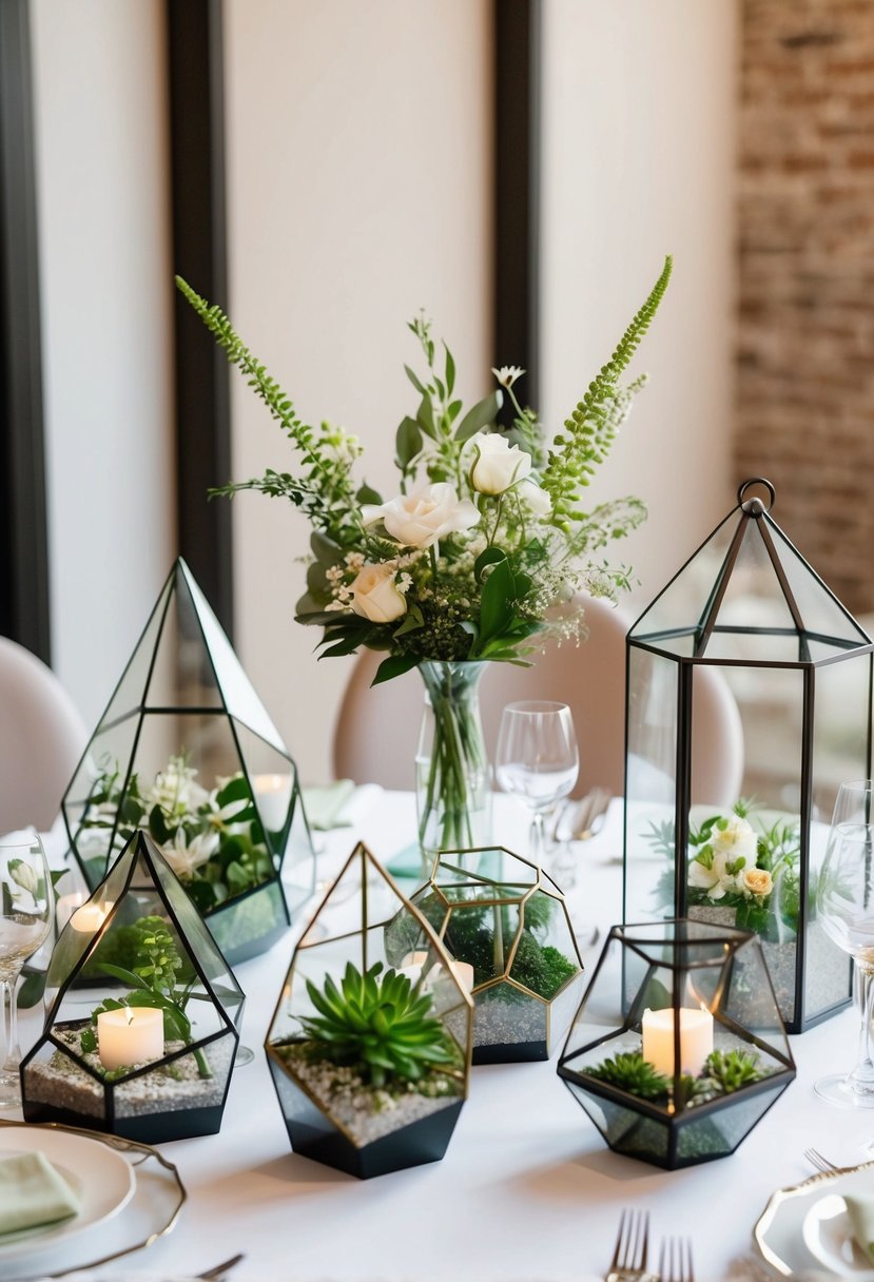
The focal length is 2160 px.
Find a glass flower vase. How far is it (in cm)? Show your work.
Location: (451, 760)
Edge pixels: (449, 660), (451, 848)
Size in pixels = sqrt((451 - 449)^2 + (848 - 660)^2) = 188 px
Actual size: about 15.3 cm
Depth = focal length * actual size / size in pixels = 2160 * 15.3 / 188 = 175.8 cm
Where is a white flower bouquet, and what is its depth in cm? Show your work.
Location: (453, 529)
Edge pixels: (423, 842), (428, 325)
Size in pixels = sqrt((428 - 423)^2 + (842 - 325)^2) = 517 px
Actual size: about 41.2 cm
Depth = focal length * actual size / size in pixels = 2160 * 41.2 / 517 = 172.1 cm
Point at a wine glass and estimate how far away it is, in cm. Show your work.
Location: (537, 759)
Edge pixels: (536, 700), (539, 865)
Size in pixels = sqrt((539 - 536)^2 + (865 - 700)^2) = 165 px
Actual size: about 13.5 cm
Depth = focal length * actual size / size in pixels = 2160 * 13.5 / 165 = 176.7 cm
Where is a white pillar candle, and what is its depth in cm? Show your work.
Location: (687, 1038)
Edge pixels: (643, 1037), (712, 1040)
Size in pixels = sqrt((712 - 643)^2 + (1040 - 1037)^2) = 69 px
Actual size: about 4.4 cm
Depth = focal length * actual size / size in pixels = 2160 * 4.4 / 69 = 137.7 cm
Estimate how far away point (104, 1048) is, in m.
1.45
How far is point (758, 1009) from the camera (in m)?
1.40
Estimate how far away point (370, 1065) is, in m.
1.38
